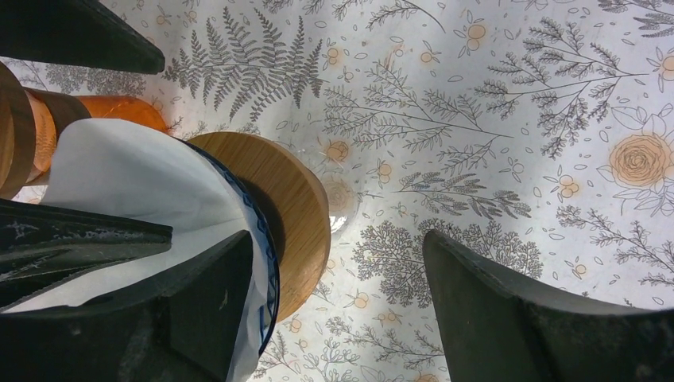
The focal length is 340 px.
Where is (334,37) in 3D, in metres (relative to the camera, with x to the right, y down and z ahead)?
(-0.005, -0.135, 0.294)

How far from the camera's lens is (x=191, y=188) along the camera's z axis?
128 mm

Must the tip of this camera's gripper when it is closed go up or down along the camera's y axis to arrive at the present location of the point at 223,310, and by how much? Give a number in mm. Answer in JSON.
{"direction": "down", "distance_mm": 19}

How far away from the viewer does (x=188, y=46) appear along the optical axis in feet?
1.052

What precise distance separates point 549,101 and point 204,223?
26.7 centimetres

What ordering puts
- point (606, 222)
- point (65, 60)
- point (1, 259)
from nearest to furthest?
1. point (1, 259)
2. point (65, 60)
3. point (606, 222)

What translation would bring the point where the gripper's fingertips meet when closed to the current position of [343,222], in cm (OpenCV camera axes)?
(0.4, 0.6, 15.8)

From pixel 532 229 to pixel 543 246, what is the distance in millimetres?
16

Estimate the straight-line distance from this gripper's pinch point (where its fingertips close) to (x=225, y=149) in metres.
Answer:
0.069

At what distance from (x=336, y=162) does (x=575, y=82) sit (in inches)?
7.79

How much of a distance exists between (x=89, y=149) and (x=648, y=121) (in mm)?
347

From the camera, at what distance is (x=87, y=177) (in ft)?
0.375

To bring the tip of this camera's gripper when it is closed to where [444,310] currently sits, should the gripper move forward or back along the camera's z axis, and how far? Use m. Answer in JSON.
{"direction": "back", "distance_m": 0.030}

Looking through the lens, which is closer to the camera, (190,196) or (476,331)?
(476,331)

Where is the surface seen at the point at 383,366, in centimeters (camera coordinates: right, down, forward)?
(3.9, 15.6, 31.2)

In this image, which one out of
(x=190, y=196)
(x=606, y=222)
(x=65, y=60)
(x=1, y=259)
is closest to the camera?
(x=1, y=259)

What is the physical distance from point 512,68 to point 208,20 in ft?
0.881

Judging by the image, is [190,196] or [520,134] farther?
[520,134]

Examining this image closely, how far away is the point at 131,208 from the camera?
125mm

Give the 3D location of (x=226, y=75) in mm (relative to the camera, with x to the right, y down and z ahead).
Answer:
(-105, -110, 316)

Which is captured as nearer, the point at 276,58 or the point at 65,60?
the point at 65,60

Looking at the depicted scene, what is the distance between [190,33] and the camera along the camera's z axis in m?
0.319

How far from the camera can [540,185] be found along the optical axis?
0.273 m

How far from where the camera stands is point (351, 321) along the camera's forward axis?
0.314 metres

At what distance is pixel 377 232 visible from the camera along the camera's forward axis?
30.2 centimetres

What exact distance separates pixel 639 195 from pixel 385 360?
246 mm

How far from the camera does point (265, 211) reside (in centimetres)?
16.3
